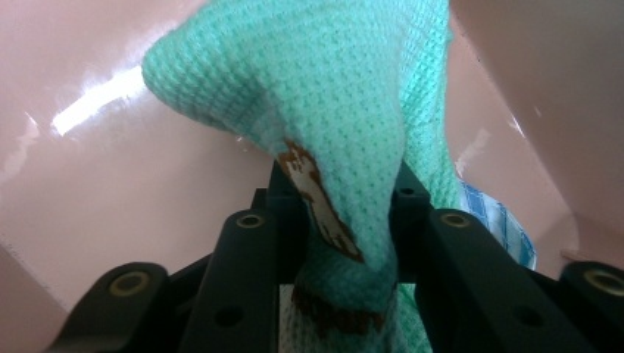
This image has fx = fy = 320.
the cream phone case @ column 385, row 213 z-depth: no cream phone case visible
